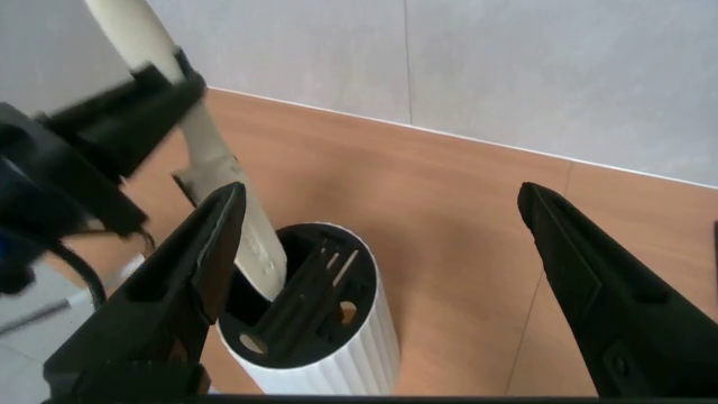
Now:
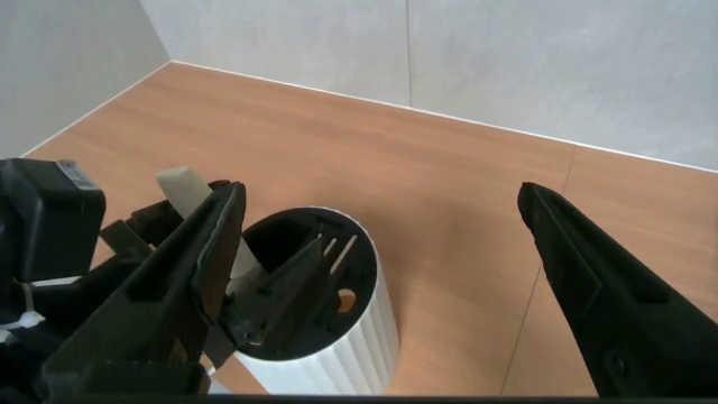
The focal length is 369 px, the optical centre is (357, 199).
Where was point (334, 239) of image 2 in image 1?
[337, 254]
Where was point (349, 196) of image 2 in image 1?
[351, 212]
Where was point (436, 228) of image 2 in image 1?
[437, 242]
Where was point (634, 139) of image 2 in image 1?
[629, 155]
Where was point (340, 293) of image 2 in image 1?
[342, 305]
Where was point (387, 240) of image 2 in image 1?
[388, 255]
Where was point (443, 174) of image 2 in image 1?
[443, 190]
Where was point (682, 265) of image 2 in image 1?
[679, 278]
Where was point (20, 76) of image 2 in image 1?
[35, 97]
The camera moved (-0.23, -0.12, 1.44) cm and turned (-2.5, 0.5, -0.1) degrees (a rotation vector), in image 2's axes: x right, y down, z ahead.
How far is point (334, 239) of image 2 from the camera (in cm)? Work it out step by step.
Same point in image 1: (337, 254)
Lens distortion: small
Corrected for the turn = (337, 254) rotated by (2.5, -0.5, 0.1) degrees = (334, 238)
Disparity in y = 238 − 239 = -1 px, too small to triangulate
Estimated depth ≈ 32.9 cm
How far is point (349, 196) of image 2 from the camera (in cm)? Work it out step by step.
Same point in image 1: (351, 212)
Lens distortion: small
Corrected for the turn = (351, 212) rotated by (2.5, -0.5, 0.1) degrees = (348, 196)
Disparity in x = 348 − 349 = -1 px, too small to triangulate
Estimated depth ≈ 62.7 cm
